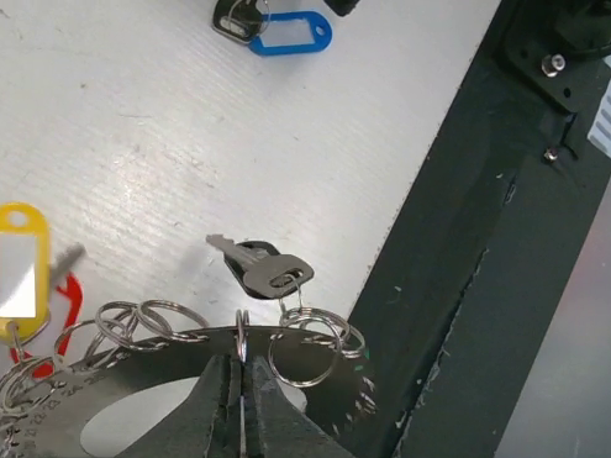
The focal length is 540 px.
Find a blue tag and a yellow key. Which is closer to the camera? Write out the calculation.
Blue tag: at (320, 25), depth ≈ 28.1 cm
Yellow key: at (21, 289), depth ≈ 22.3 cm
Comparison: 22.3 < 28.1
Answer: yellow key
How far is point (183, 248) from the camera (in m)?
0.26
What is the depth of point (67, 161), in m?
0.24
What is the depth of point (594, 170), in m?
0.35
